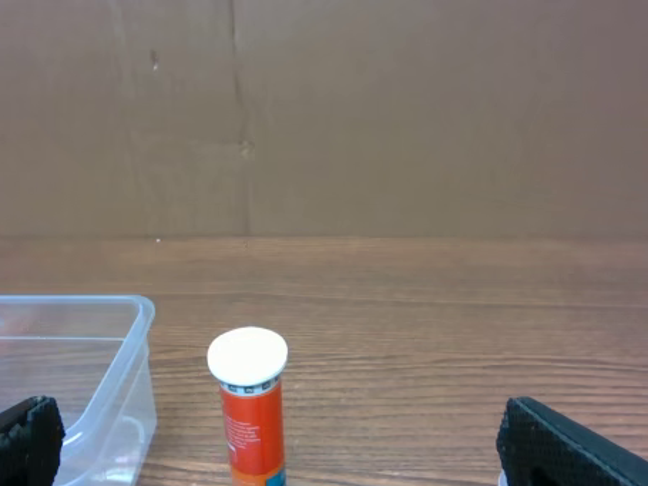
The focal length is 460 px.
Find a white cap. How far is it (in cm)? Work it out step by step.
Pixel: (247, 354)
Edges: (208, 356), (286, 356)
Size in pixels = 286 - 208 = 78 px
Physical size ≈ 3.3 cm
Depth = focal length · physical size / size in pixels = 460 · 3.3 / 78 = 19.5 cm
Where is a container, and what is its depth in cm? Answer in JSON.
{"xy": [0, 348], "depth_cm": 34.4}
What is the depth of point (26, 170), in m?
0.633
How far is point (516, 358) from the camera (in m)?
0.389
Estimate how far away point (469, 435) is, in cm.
32.0
